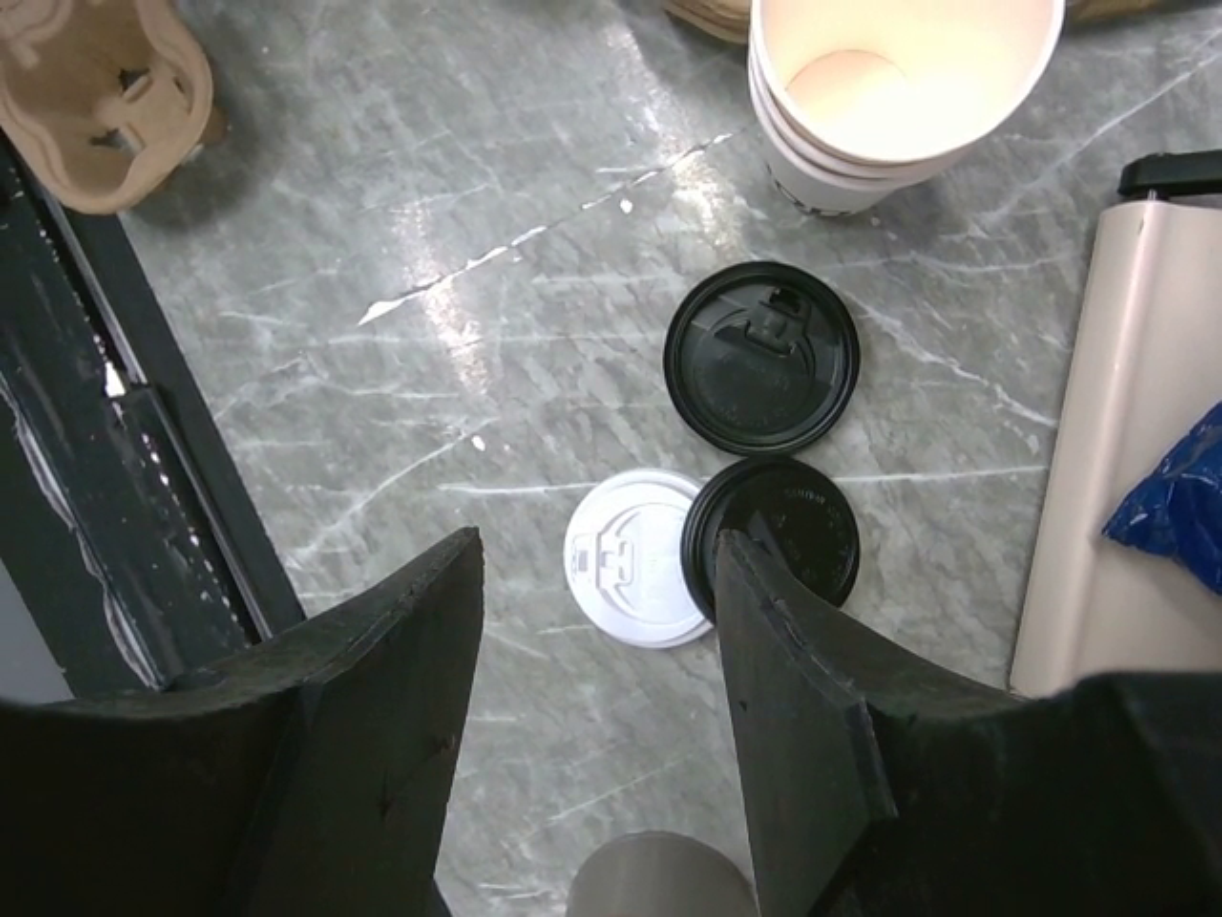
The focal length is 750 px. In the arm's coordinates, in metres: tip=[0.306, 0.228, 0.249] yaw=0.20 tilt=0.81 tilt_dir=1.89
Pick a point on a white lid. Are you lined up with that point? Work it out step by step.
White lid: at (625, 530)
Going straight down, the gripper lands at: (674, 455)
Offset right in the image ≈ -0.021 m
Offset up in the image ≈ -0.034 m
Image right, in the arm's axes = (cos(yaw), sin(yaw)) = (cos(0.20), sin(0.20)) = (0.980, 0.199)
Image up, in the arm's axes = (-sin(yaw), cos(yaw)) = (-0.199, 0.980)
Move = offset right * image right + offset up * image up = -0.021 * (0.980, 0.199) + (-0.034) * (-0.199, 0.980) = (-0.014, -0.037) m
Target = tip + move = (0.306, 0.228) + (-0.014, -0.037) = (0.292, 0.191) m
Length of the move = sqrt((-0.014)^2 + (-0.037)^2) = 0.040 m
Lined up (within 0.02 m)? 0.040 >= 0.02, so no
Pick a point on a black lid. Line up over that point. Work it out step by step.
Black lid: at (760, 362)
Going straight down, the gripper lands at: (674, 455)
Offset right in the image ≈ 0.043 m
Offset up in the image ≈ 0.047 m
Image right, in the arm's axes = (cos(yaw), sin(yaw)) = (cos(0.20), sin(0.20)) = (0.980, 0.199)
Image up, in the arm's axes = (-sin(yaw), cos(yaw)) = (-0.199, 0.980)
Move = offset right * image right + offset up * image up = 0.043 * (0.980, 0.199) + 0.047 * (-0.199, 0.980) = (0.033, 0.055) m
Target = tip + move = (0.306, 0.228) + (0.033, 0.055) = (0.339, 0.283) m
Length of the move = sqrt(0.033^2 + 0.055^2) = 0.064 m
Lined up already (within 0.02 m)? 0.064 >= 0.02, so no
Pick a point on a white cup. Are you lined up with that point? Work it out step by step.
White cup: at (884, 81)
Going straight down, the gripper lands at: (674, 455)
Offset right in the image ≈ 0.090 m
Offset up in the image ≈ 0.162 m
Image right, in the arm's axes = (cos(yaw), sin(yaw)) = (cos(0.20), sin(0.20)) = (0.980, 0.199)
Image up, in the arm's axes = (-sin(yaw), cos(yaw)) = (-0.199, 0.980)
Move = offset right * image right + offset up * image up = 0.090 * (0.980, 0.199) + 0.162 * (-0.199, 0.980) = (0.056, 0.177) m
Target = tip + move = (0.306, 0.228) + (0.056, 0.177) = (0.362, 0.405) m
Length of the move = sqrt(0.056^2 + 0.177^2) = 0.186 m
Lined up (within 0.02 m)? 0.186 >= 0.02, so no
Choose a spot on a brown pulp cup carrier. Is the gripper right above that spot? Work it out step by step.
Brown pulp cup carrier: at (104, 77)
Going straight down, the gripper lands at: (674, 455)
Offset right in the image ≈ -0.300 m
Offset up in the image ≈ 0.197 m
Image right, in the arm's axes = (cos(yaw), sin(yaw)) = (cos(0.20), sin(0.20)) = (0.980, 0.199)
Image up, in the arm's axes = (-sin(yaw), cos(yaw)) = (-0.199, 0.980)
Move = offset right * image right + offset up * image up = -0.300 * (0.980, 0.199) + 0.197 * (-0.199, 0.980) = (-0.333, 0.133) m
Target = tip + move = (0.306, 0.228) + (-0.333, 0.133) = (-0.027, 0.361) m
Length of the move = sqrt((-0.333)^2 + 0.133^2) = 0.359 m
Lined up (within 0.02 m)? 0.359 >= 0.02, so no
